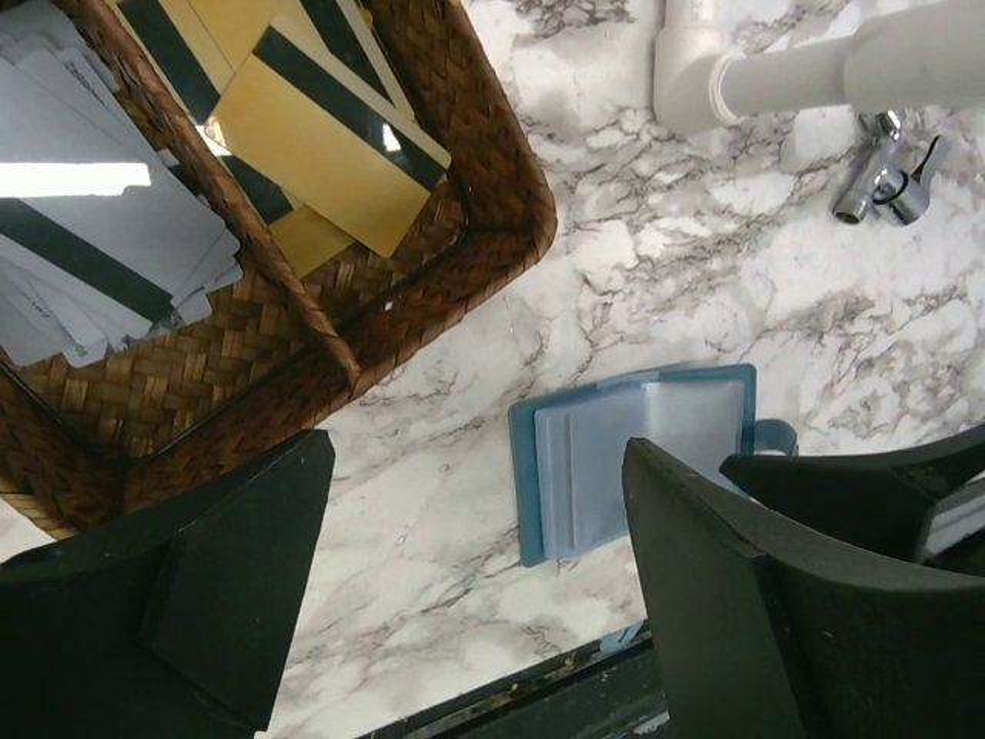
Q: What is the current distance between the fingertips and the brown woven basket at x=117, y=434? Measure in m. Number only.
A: 0.168
